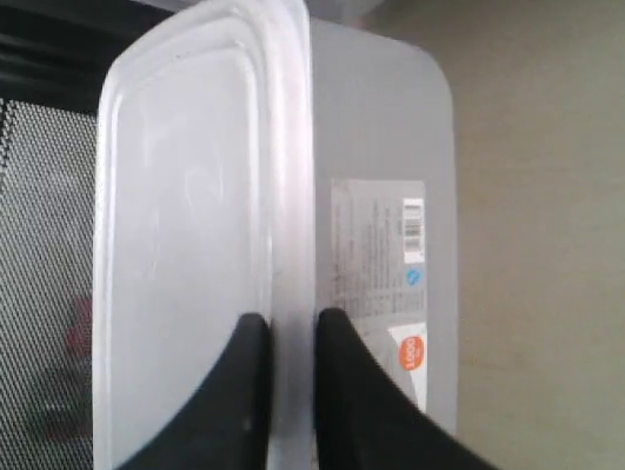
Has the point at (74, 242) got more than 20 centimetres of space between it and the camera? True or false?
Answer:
true
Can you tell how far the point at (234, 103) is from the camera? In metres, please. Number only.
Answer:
0.138
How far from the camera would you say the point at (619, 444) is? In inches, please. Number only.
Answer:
7.0
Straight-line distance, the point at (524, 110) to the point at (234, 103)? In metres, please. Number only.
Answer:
0.141
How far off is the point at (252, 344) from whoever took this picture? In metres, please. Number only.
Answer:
0.101
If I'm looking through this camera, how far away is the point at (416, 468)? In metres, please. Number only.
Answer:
0.068
